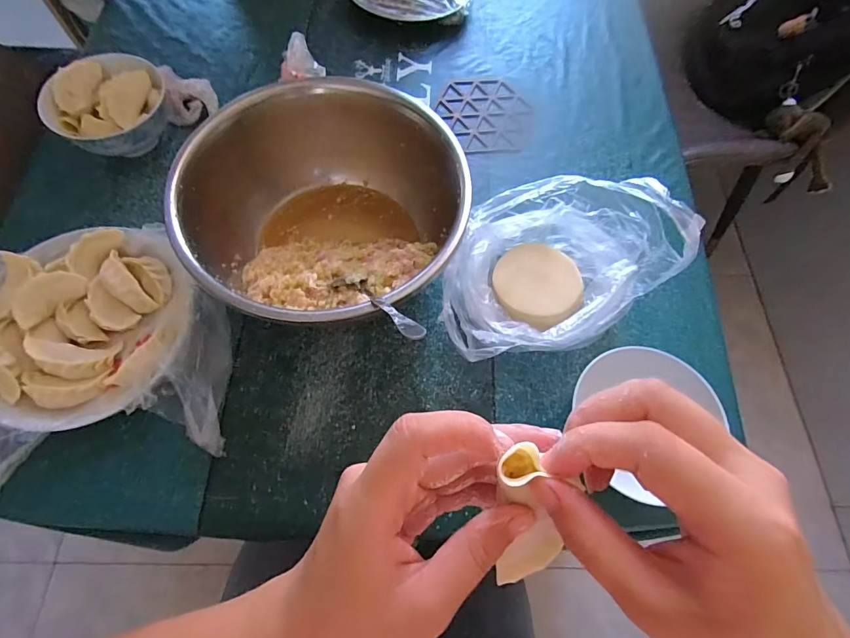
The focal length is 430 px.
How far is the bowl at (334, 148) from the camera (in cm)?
42.3
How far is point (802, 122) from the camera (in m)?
0.827
